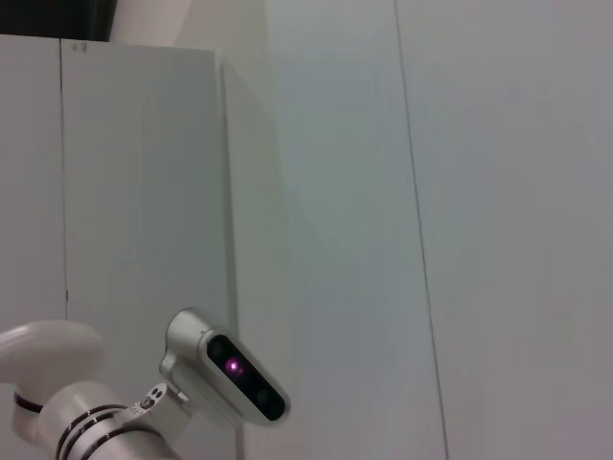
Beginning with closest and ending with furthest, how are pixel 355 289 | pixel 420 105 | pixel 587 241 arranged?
pixel 587 241, pixel 420 105, pixel 355 289

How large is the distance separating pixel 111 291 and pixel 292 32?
0.765m

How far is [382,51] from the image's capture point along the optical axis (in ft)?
2.163

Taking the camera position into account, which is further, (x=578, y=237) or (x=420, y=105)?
(x=420, y=105)

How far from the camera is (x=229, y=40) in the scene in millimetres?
1306

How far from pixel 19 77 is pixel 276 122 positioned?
742mm

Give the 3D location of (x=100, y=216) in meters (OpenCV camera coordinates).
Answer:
(-0.498, -0.037, 1.364)

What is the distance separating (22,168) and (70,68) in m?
0.264

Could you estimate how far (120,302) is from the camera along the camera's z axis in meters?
1.344

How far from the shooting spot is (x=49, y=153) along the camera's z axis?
1363 mm

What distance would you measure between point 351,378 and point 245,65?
0.702 m

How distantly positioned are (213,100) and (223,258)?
1.301ft

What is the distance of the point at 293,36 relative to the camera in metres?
0.896

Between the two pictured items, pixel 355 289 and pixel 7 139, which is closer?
pixel 355 289

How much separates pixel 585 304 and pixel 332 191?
42.4 cm

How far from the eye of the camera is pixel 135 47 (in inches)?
56.43

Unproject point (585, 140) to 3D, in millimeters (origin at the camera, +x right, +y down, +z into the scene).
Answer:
(196, -66, 420)

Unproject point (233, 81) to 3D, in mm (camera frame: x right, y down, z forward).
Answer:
(-179, -337, 1307)

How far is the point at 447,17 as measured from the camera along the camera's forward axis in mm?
552

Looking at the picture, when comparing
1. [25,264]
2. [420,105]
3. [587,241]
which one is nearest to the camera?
[587,241]

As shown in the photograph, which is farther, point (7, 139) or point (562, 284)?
point (7, 139)

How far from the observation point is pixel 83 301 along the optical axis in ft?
4.364

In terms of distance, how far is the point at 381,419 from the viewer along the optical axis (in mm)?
704
